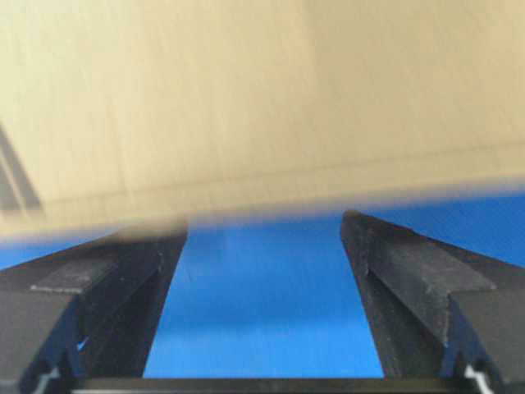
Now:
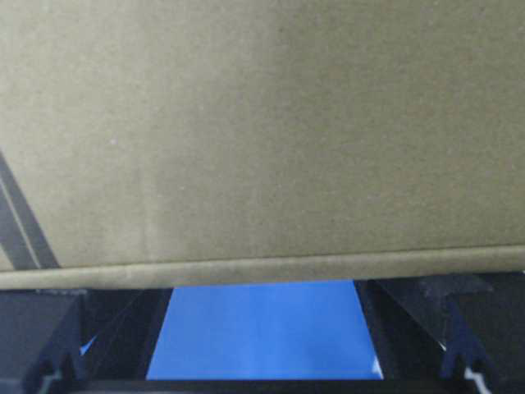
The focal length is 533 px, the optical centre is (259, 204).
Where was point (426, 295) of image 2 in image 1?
on the gripper
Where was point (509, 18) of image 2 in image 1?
out of view
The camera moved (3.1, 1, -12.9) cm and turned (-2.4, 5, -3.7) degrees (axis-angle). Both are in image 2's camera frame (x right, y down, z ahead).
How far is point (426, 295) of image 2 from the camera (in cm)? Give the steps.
In image 1: it moves with the camera, so can't triangulate
Depth by eye ≈ 9.7 cm
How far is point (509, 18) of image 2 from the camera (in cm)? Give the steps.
In image 1: out of view, so can't triangulate
Depth by eye ≈ 7.7 cm
